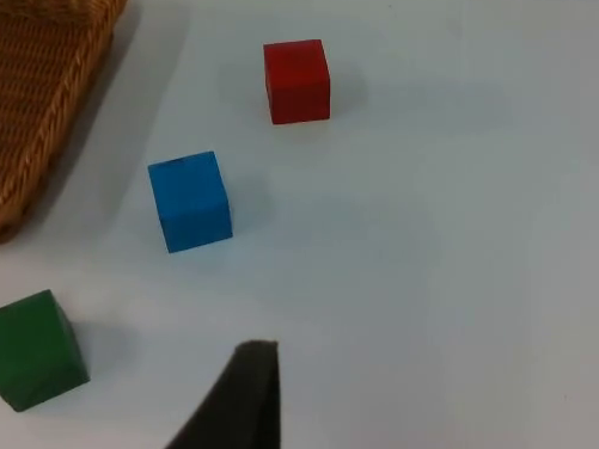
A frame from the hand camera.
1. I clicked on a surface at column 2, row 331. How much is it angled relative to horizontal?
around 1°
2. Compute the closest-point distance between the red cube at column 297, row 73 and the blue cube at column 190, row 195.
around 3.0 inches
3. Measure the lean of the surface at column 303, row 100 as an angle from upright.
around 1°
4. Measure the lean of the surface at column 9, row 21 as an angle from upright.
around 90°
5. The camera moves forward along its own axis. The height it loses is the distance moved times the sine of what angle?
around 57°
